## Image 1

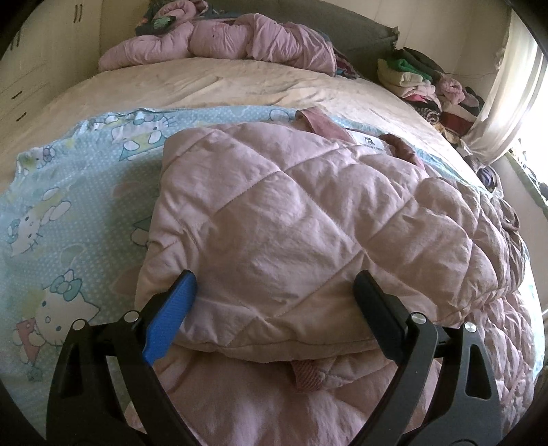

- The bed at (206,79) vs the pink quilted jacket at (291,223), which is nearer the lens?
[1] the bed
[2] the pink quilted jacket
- 2
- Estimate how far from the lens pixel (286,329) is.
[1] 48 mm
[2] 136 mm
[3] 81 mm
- 3
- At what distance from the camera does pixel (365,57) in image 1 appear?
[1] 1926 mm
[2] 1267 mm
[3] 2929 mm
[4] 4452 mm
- 2
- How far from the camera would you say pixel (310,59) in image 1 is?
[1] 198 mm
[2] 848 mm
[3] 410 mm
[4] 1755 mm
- 2
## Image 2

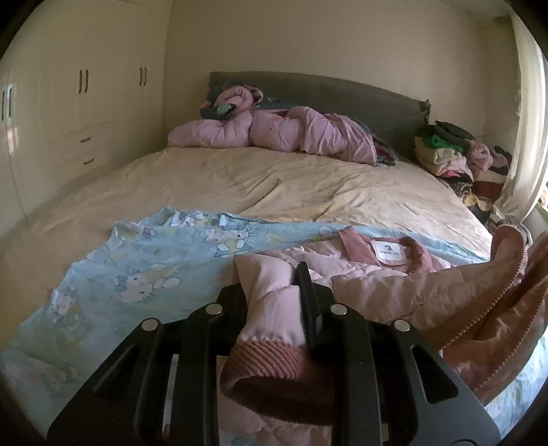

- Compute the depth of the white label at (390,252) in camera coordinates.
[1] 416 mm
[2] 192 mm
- 1
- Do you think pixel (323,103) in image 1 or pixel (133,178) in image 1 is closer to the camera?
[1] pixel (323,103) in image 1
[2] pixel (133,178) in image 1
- 2
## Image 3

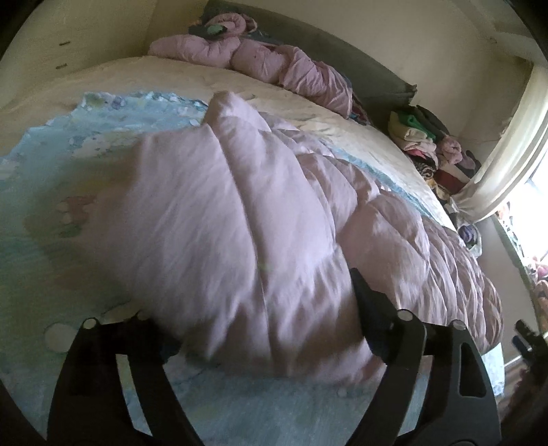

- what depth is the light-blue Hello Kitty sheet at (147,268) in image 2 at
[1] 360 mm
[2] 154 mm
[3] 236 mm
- 1
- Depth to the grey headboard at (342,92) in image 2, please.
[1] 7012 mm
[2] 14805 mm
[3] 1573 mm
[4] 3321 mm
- 3
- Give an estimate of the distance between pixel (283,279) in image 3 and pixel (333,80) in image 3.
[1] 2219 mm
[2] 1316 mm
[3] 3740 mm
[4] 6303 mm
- 2
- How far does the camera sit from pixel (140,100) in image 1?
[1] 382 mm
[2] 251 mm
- 1
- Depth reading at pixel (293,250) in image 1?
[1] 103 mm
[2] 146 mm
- 1
